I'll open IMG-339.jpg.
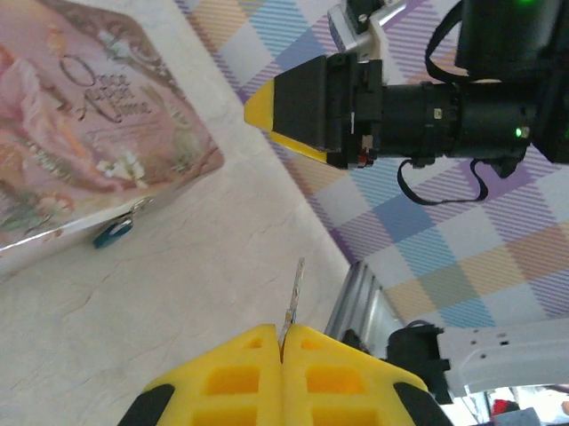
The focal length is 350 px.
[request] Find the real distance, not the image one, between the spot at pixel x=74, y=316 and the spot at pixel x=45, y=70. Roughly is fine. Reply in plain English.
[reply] The distance of the spot at pixel x=74, y=316 from the spot at pixel x=45, y=70 is about 180 millimeters.
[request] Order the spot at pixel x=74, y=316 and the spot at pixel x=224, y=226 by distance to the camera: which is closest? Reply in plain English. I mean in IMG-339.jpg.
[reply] Between the spot at pixel x=74, y=316 and the spot at pixel x=224, y=226, the lens is nearest to the spot at pixel x=74, y=316.
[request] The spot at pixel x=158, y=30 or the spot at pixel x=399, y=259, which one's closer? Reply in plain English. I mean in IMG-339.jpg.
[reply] Comparing the spot at pixel x=399, y=259 with the spot at pixel x=158, y=30, the nearer to the camera is the spot at pixel x=158, y=30.
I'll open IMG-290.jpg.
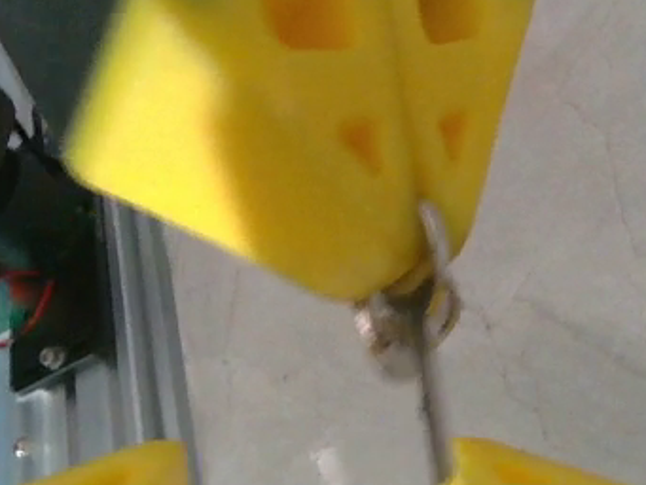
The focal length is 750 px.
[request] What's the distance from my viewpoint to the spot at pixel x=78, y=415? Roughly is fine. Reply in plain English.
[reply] Seen from the camera, the spot at pixel x=78, y=415 lies at a depth of 406 millimeters.
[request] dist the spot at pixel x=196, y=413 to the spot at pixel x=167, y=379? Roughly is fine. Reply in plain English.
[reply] From the spot at pixel x=196, y=413 to the spot at pixel x=167, y=379 it is 28 millimeters.
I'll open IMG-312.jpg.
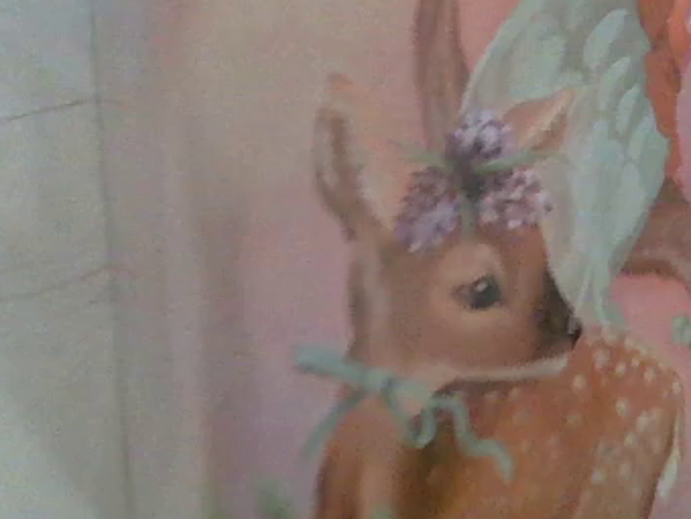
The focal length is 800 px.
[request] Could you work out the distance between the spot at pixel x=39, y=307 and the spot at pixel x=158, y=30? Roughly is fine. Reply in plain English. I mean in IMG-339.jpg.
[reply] The vector from the spot at pixel x=39, y=307 to the spot at pixel x=158, y=30 has a length of 458 millimeters.
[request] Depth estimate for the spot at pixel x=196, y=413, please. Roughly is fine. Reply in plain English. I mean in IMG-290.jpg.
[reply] The range from the camera to the spot at pixel x=196, y=413 is 371 millimeters.
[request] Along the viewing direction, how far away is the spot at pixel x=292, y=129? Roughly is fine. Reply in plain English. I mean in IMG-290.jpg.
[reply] The range from the camera to the spot at pixel x=292, y=129 is 67 millimeters.
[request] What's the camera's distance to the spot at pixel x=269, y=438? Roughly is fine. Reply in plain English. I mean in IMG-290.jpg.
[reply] The camera is separated from the spot at pixel x=269, y=438 by 347 millimeters.
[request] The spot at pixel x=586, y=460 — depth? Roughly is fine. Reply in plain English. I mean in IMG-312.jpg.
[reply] Looking through the camera, the spot at pixel x=586, y=460 is about 90 millimeters away.
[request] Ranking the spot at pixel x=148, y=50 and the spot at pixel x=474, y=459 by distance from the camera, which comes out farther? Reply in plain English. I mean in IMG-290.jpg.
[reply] When the spot at pixel x=148, y=50 and the spot at pixel x=474, y=459 are compared by camera distance, the farther is the spot at pixel x=474, y=459.
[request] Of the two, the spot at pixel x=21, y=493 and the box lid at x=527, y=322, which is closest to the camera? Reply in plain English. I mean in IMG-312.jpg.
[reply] Comparing the spot at pixel x=21, y=493 with the box lid at x=527, y=322, the nearer to the camera is the box lid at x=527, y=322.
